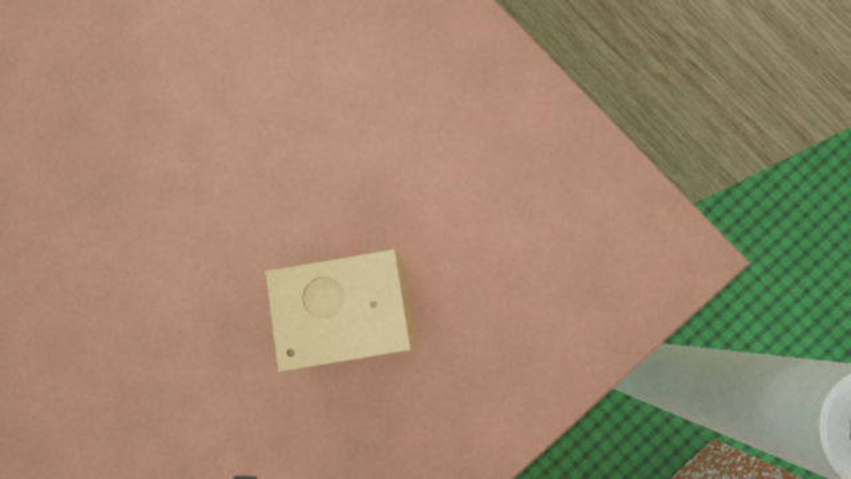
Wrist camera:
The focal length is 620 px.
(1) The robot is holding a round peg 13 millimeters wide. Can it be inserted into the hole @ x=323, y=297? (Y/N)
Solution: Y.
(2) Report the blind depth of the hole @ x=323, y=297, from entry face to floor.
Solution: Roughly 4 millimeters.
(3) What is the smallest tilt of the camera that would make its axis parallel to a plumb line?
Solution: Roughly 8°.
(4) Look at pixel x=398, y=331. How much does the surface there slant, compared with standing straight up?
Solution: Roughly 90°.
